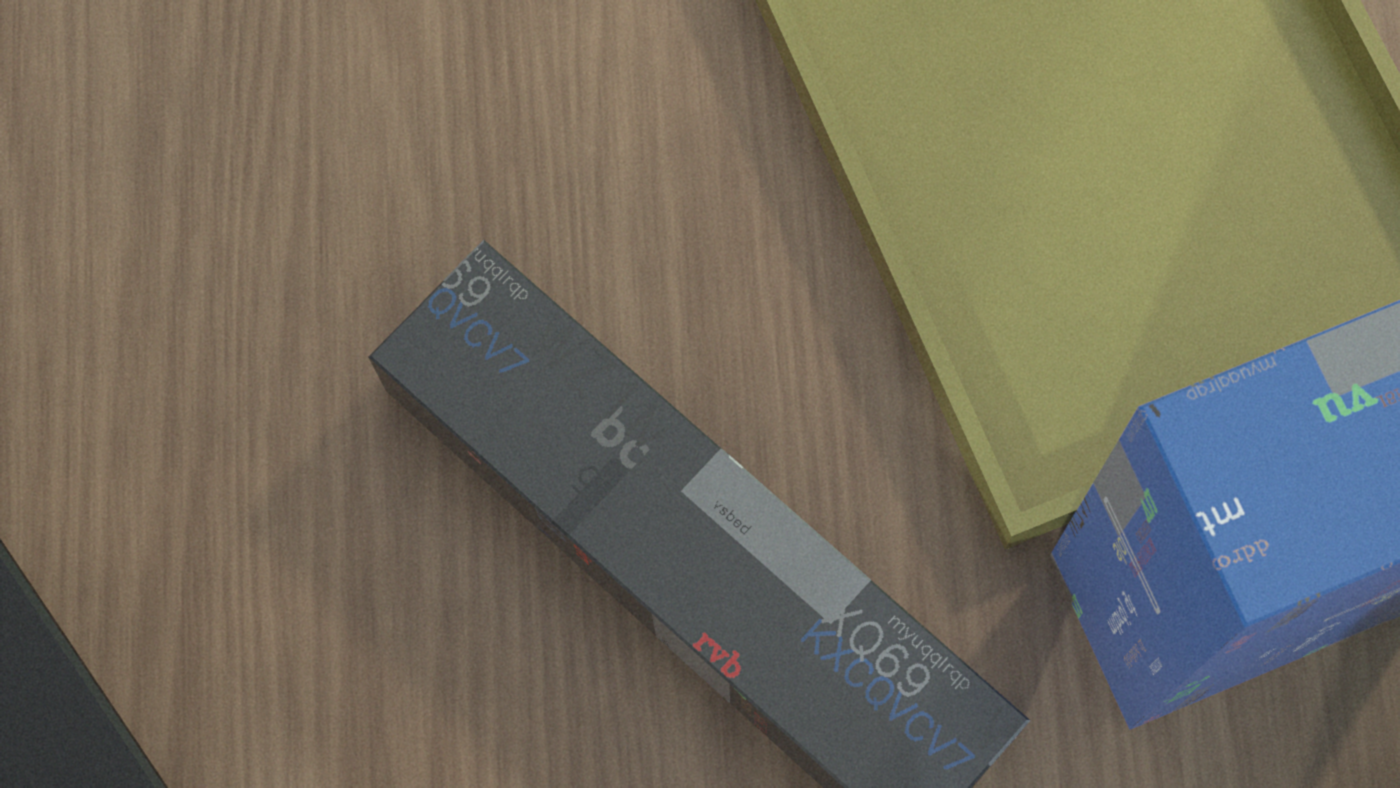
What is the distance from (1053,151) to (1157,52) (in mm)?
46

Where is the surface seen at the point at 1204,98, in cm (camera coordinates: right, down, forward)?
(15.5, -9.1, 73.5)

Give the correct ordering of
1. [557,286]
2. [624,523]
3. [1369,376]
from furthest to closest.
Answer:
[557,286], [624,523], [1369,376]

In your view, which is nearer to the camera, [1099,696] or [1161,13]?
[1099,696]

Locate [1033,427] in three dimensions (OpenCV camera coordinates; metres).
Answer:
(0.098, 0.010, 0.707)

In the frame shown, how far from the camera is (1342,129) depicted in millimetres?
731

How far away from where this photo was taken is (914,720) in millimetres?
650

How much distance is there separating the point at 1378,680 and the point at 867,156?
216 mm

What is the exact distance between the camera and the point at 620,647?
69.5 cm

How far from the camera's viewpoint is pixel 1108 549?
62.4 cm

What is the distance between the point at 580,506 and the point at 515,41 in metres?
0.164

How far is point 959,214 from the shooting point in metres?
0.726

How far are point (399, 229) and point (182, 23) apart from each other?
3.88 inches

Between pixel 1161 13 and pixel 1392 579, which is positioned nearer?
pixel 1392 579

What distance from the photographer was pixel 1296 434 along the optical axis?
1.767 ft

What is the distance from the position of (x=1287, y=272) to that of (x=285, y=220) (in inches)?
11.95

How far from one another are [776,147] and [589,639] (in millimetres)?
162

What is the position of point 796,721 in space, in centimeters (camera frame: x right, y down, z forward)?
(2.6, 8.9, 65.0)

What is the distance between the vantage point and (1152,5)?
2.439 feet

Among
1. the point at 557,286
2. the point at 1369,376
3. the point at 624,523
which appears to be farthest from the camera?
the point at 557,286

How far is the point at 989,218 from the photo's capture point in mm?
725

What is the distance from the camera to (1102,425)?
70.7 centimetres

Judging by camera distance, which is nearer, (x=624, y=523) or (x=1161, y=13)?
(x=624, y=523)
